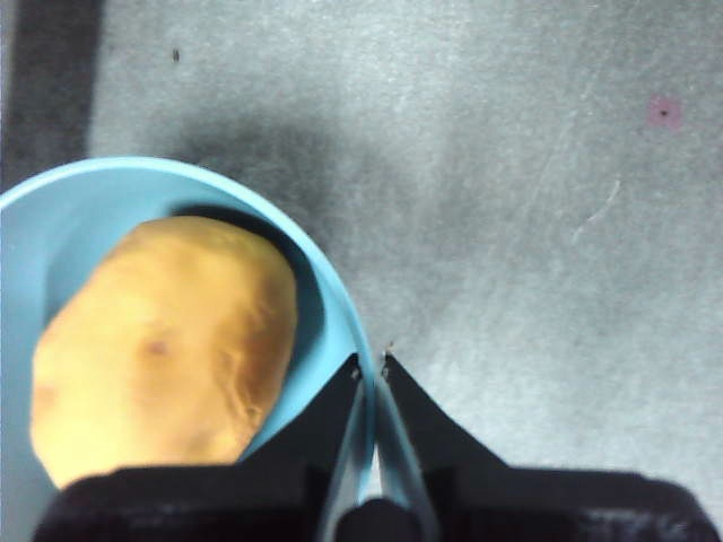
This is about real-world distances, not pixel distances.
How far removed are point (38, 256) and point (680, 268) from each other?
190 millimetres

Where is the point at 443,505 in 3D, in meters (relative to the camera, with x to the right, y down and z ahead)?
(0.009, 0.030, 0.065)

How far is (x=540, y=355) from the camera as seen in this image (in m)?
0.17

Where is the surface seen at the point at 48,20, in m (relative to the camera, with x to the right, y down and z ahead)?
(-0.115, -0.089, 0.181)

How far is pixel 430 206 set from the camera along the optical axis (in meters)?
0.17

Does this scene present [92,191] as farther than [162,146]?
No

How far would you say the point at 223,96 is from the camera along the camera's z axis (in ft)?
0.57

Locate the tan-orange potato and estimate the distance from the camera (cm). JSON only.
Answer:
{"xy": [170, 338], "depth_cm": 12.3}

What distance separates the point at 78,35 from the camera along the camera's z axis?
0.18m

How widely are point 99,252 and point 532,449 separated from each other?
0.493 feet

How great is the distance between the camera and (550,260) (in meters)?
0.16

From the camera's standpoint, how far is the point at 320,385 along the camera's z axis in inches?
6.32

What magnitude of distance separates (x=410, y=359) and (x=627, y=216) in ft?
0.27

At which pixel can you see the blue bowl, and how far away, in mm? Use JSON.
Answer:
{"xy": [67, 226], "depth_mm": 142}

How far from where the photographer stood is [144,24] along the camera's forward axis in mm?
177

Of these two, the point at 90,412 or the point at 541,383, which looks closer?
the point at 90,412

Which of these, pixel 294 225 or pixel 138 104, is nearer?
pixel 294 225

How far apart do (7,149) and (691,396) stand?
9.85 inches

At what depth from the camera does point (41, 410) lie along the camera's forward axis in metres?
0.13
